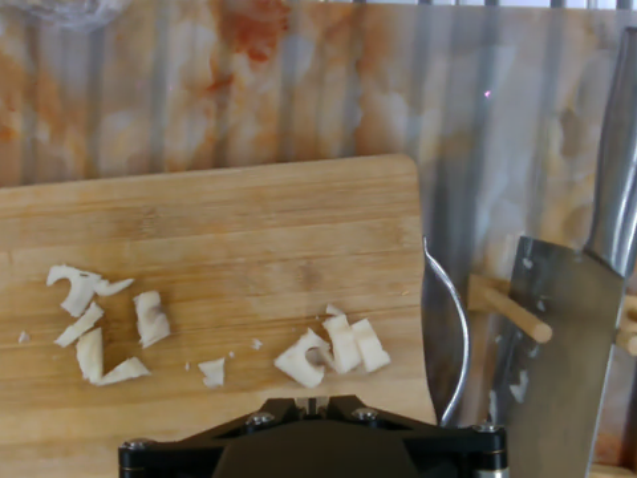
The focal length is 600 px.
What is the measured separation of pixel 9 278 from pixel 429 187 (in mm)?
267

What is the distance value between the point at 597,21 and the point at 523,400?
0.232 m

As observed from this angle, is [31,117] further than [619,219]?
Yes

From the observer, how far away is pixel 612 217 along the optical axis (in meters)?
0.291

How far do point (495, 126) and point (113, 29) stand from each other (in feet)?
0.805

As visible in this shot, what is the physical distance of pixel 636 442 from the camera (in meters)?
0.390

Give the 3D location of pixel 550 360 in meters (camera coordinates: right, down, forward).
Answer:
(0.127, 0.067, 0.329)

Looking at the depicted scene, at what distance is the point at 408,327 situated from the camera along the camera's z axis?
1.214 feet

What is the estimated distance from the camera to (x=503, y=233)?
38.1 centimetres

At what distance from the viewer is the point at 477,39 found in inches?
14.63

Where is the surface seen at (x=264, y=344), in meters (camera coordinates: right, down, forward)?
(-0.034, 0.066, 0.372)

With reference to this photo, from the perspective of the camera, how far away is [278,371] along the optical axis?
14.72 inches

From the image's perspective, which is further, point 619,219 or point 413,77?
point 413,77

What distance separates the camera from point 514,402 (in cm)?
35.6

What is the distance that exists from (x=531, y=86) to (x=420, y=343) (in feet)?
0.566

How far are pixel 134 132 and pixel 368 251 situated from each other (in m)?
0.165

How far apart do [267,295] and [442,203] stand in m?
0.125

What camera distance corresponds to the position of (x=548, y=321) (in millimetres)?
333

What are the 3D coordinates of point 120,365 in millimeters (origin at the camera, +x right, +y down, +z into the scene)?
(-121, 78, 367)

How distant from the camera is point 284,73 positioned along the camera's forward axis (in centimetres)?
37.6
